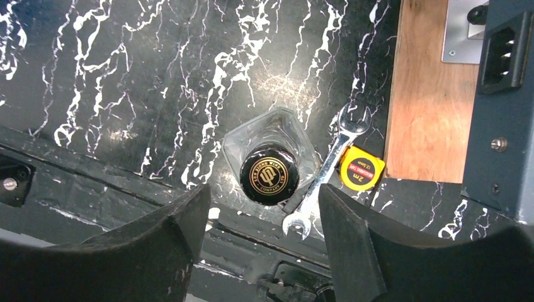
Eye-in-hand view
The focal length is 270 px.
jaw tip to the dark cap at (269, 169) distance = 0.019 m
